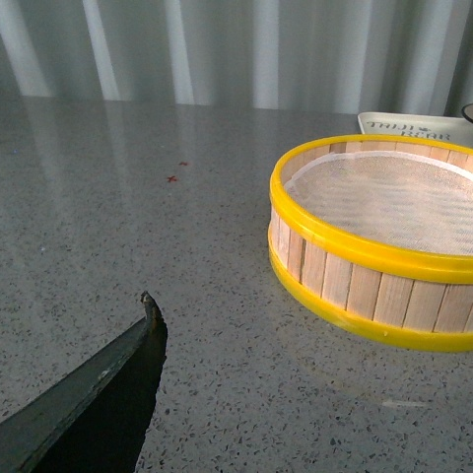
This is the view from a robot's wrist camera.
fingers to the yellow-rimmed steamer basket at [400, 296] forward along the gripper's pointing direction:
0.10 meters
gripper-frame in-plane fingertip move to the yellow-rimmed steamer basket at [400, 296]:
Right by 0.05 meters, down by 0.07 meters
